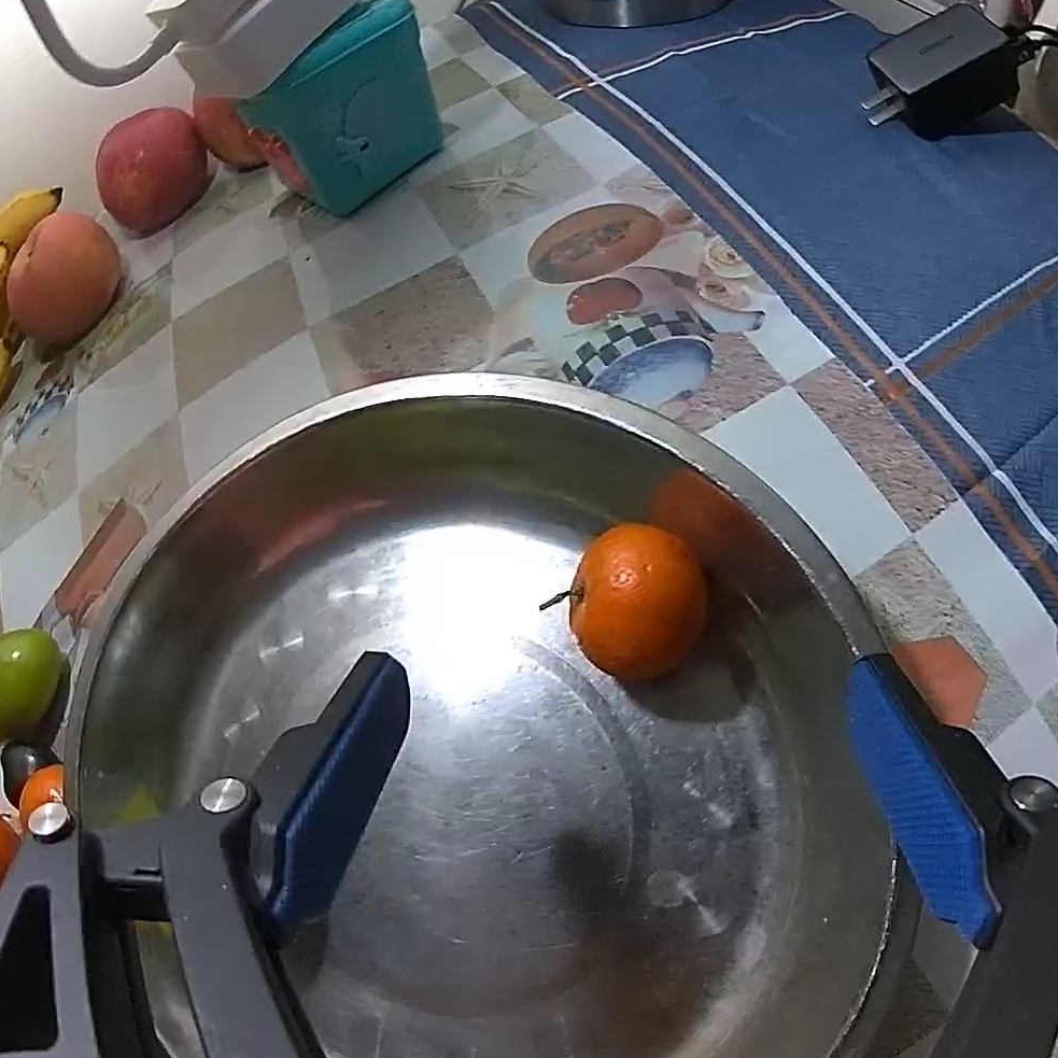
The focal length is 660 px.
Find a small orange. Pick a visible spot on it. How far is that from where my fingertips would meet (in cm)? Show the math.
Where the fingertips would meet: pixel (627, 668), depth: about 12.9 cm
Small orange: pixel (639, 593), depth: about 14.7 cm
Ahead = object depth - fingertip depth = 14.7 - 12.9 = 1.8 cm
Right of the fingertips: about 0.3 cm
Down from the fingertips: about -1.2 cm
Distance = sqrt(ahead^2 + right^2 + down^2) = sqrt(1.8^2 + 0.3^2 + (-1.2)^2) = 2.2 cm
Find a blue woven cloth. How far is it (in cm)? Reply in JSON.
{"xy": [957, 268], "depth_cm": 22.2}
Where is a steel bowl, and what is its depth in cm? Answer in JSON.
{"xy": [610, 914], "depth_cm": 14.2}
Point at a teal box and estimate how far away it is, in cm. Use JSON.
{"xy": [347, 117], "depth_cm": 23.1}
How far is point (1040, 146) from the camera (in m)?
0.26
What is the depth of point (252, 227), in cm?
28.0
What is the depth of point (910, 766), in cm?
8.1
